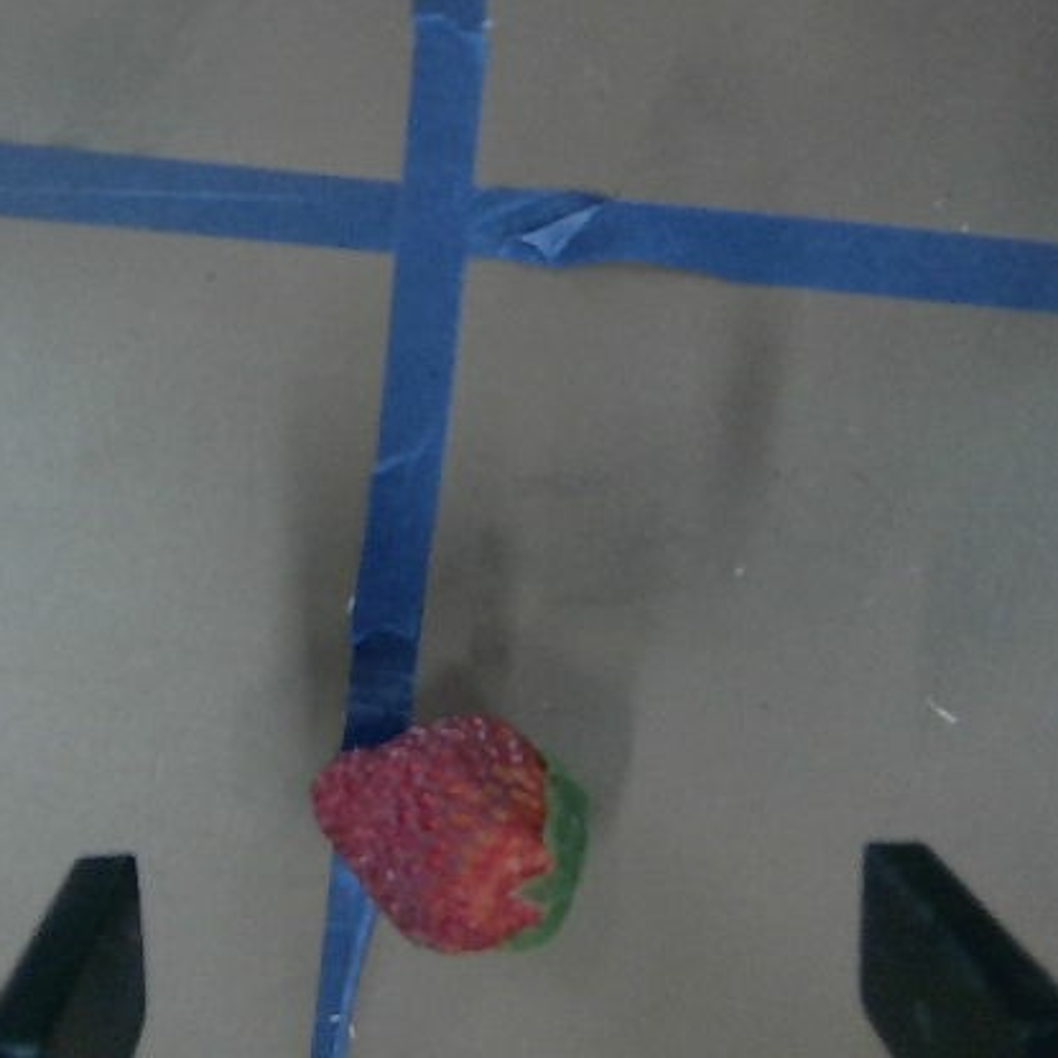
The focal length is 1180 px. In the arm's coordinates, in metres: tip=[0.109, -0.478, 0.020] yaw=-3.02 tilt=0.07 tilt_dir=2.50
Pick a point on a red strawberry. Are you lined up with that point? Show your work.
Red strawberry: at (455, 822)
Where the gripper would land: (493, 875)
Gap right in the image ≈ -0.005 m
Gap up in the image ≈ 0.007 m
Image right, in the arm's axes = (cos(yaw), sin(yaw)) = (cos(-3.02), sin(-3.02)) = (-0.993, -0.121)
Image up, in the arm's axes = (-sin(yaw), cos(yaw)) = (0.121, -0.993)
Move = gap right * image right + gap up * image up = -0.005 * (-0.993, -0.121) + 0.007 * (0.121, -0.993) = (0.006, -0.006) m
Goal = tip + move = (0.109, -0.478) + (0.006, -0.006) = (0.115, -0.484) m
Distance to move = sqrt(0.006^2 + (-0.006)^2) = 0.008 m
Lined up (within 0.02 m)? 0.008 < 0.02, so yes
